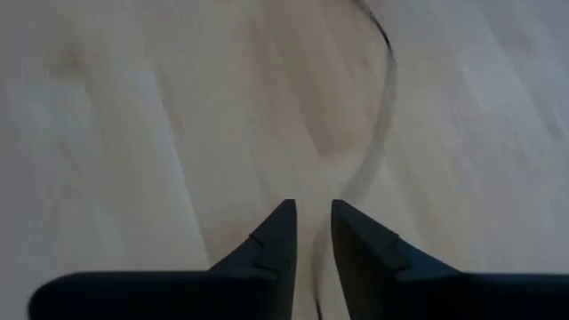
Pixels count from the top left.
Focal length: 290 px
What's the camera's distance to the surface at 21,160 (centimeters)? Roughly is fine. Tell me briefly.
It's 17 cm away.
How much distance separates the camera from the surface at 142,167 (centimeters)? Roughly is fine. Tell me briefly.
Its depth is about 18 cm.
The surface at 547,142 or the surface at 143,226: which one is nearer the camera? Tell me briefly.
Should be the surface at 143,226.
Based on this photo, what's the distance between the surface at 14,187 and the surface at 143,226 (centimeters)? Roughly is fine. Tell me briefly.
I get 8 cm.
Which is closer: the surface at 227,31, the surface at 53,242? Tell me briefly.
Closer: the surface at 53,242
Give the depth of the surface at 14,187 relative to the camera. Report lengths in centimeters. Roughly is fine. Tell me briefly.
The camera is 17 cm from the surface at 14,187.
